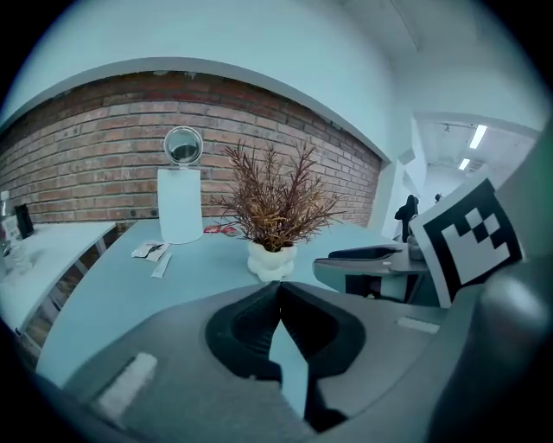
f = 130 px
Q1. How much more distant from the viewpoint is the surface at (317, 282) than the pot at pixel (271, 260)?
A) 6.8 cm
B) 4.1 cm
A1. B)

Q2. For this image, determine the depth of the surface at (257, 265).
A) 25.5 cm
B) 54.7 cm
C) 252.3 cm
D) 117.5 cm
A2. A)

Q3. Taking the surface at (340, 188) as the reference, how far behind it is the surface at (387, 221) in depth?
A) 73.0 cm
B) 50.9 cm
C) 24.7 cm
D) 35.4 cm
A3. D)

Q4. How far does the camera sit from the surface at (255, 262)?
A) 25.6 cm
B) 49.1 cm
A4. A)

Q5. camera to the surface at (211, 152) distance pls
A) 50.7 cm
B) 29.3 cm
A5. A)

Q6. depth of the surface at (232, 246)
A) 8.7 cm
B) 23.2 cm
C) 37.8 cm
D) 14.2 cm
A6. C)

